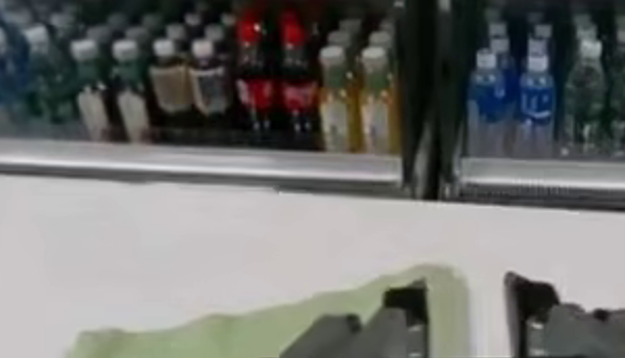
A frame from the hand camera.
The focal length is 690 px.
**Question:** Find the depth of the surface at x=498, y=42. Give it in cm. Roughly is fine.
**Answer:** 110 centimetres

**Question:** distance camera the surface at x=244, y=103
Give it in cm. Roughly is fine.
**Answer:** 122 centimetres

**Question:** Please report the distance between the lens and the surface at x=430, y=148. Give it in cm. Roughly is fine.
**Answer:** 111 centimetres

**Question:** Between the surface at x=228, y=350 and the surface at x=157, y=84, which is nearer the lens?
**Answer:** The surface at x=228, y=350

